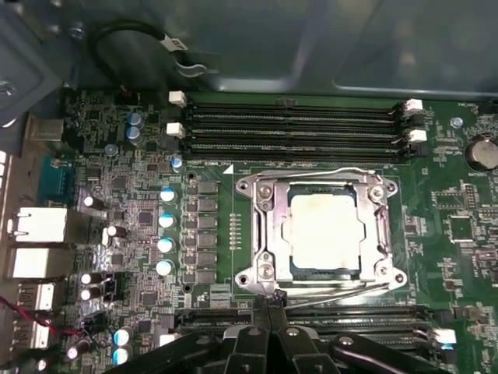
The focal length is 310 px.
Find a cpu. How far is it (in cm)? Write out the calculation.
Location: (324, 234)
Opposite edges: (282, 231), (364, 231)
Size in pixels = 364 - 282 = 82 px
True size ~ 4.9 cm
Distance from the camera = focal length * true size / size in pixels = 310 * 4.9 / 82 = 18.5 cm
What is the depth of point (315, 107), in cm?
20.2
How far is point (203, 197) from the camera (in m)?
0.19
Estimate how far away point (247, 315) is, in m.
0.17
